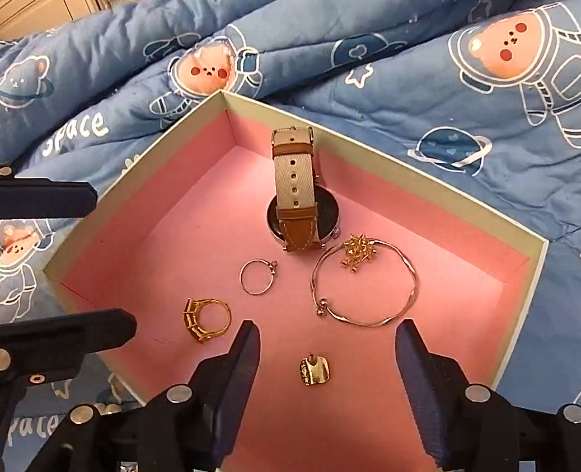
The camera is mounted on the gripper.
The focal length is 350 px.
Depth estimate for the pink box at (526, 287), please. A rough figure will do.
Roughly 0.12 meters.

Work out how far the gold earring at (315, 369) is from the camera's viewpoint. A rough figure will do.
Roughly 0.15 meters.

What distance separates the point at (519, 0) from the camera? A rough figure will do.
Roughly 0.17 meters.

